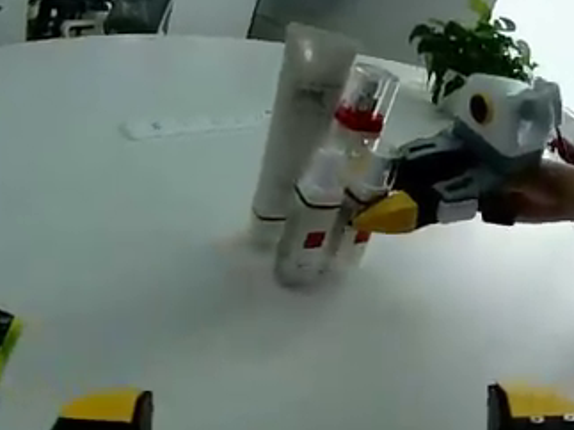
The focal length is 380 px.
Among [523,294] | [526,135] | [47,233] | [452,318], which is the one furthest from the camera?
[523,294]

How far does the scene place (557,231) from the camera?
54.2 cm

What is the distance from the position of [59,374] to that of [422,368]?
0.842 ft

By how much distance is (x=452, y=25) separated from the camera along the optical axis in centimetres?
85.2

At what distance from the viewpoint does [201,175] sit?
1.316 ft

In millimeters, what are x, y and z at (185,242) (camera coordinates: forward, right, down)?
(312, -87, 23)

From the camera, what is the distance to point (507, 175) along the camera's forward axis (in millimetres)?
263

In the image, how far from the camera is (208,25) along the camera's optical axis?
2.611m

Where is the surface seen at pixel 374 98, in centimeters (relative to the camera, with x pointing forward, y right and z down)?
(28.3, 6.8, -9.3)

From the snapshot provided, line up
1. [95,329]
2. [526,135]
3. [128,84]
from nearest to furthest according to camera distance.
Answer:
[95,329]
[526,135]
[128,84]

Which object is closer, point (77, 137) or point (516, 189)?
point (516, 189)

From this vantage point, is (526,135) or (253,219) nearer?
(526,135)

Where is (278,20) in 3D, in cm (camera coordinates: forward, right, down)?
(324.5, -11.7, -185.6)

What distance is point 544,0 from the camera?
169.9cm

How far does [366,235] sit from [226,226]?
12.9 cm

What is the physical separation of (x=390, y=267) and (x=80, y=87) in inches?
21.14

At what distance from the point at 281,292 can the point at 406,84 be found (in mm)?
1061

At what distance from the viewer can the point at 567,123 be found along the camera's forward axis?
1.782m

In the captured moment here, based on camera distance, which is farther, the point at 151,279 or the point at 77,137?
the point at 77,137

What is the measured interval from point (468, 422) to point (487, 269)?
0.706 feet

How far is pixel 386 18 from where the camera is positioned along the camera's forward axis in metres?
2.544

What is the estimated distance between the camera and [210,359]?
0.229 meters

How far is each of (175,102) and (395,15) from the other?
255.9 cm
